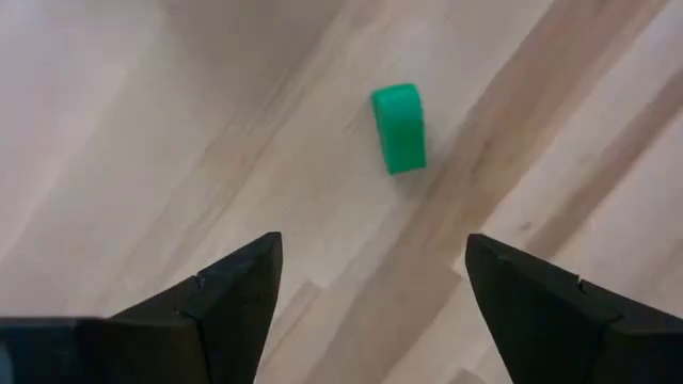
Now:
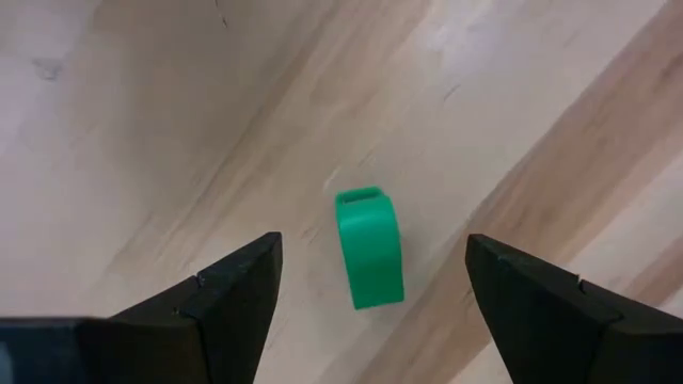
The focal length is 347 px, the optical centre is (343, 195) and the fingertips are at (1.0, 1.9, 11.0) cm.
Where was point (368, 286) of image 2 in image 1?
[398, 155]
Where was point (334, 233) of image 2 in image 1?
[371, 119]
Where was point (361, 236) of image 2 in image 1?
[394, 104]
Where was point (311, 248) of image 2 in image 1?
[352, 135]
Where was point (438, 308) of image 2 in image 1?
[451, 185]
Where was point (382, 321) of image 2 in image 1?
[406, 199]
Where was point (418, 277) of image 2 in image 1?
[437, 154]
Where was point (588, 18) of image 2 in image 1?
out of view
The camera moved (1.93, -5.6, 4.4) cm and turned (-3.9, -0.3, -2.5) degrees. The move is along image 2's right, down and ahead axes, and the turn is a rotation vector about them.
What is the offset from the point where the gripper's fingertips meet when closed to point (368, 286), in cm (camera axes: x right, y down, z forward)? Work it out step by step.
Match in image 1: (398, 155)
Lens distortion: small
With the camera's turn undone = (398, 155) rotated by (3.9, 0.3, 2.5) degrees = (403, 133)
Disparity in y = 133 - 286 = -153 px
Pixels from centre = 133 - 195 = -62 px
Depth = (focal length * move down - pixels from centre * move ahead) / disparity = (347 * (-5.6) - (-62) * 4.4) / (-153) = (-1943.2 - (-272.8)) / (-153) = -1670.4 / (-153) = 10.9 cm
Right of the camera = (x - centre x) * depth / focal length = (368 - 343) * 10.9 / 347 = 0.8 cm
Down from the camera = (y - centre y) * depth / focal length = (286 - 195) * 10.9 / 347 = 2.9 cm
From the fingertips = (right, down, depth) - fingertips = (0.8, 2.9, 10.9) - (1.0, 1.9, 11.0) = (-0.2, 1.0, -0.1) cm
Would closing now pinch that exact spot? yes
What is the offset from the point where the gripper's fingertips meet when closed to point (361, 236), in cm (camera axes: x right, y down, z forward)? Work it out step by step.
Match in image 1: (394, 104)
Lens distortion: small
With the camera's turn undone = (394, 104) rotated by (3.9, 0.3, 2.5) degrees = (401, 81)
Disparity in y = 81 - 236 = -155 px
Pixels from centre = 81 - 195 = -114 px
Depth = (focal length * move down - pixels from centre * move ahead) / disparity = (347 * (-5.6) - (-114) * 4.4) / (-155) = (-1943.2 - (-501.6)) / (-155) = -1441.6 / (-155) = 9.3 cm
Right of the camera = (x - centre x) * depth / focal length = (361 - 343) * 9.3 / 347 = 0.5 cm
Down from the camera = (y - centre y) * depth / focal length = (236 - 195) * 9.3 / 347 = 1.1 cm
From the fingertips = (right, down, depth) - fingertips = (0.5, 1.1, 9.3) - (1.0, 1.9, 11.0) = (-0.5, -0.8, -1.7) cm
Would closing now pinch that exact spot? maybe
